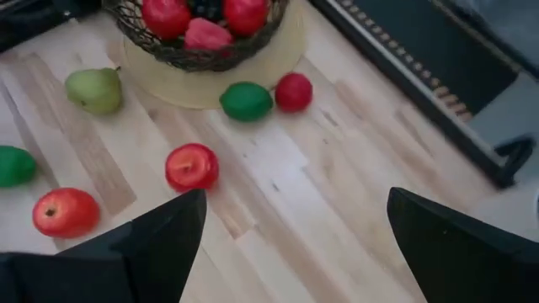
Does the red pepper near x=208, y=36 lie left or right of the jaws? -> left
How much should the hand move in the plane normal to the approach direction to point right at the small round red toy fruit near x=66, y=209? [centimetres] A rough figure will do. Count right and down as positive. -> -29, 15
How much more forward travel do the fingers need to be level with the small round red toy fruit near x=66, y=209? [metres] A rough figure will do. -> 0.22
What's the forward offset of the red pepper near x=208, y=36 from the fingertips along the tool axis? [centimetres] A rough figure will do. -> 40
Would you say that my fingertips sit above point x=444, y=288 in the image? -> yes
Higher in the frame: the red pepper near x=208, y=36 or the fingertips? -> the red pepper near x=208, y=36
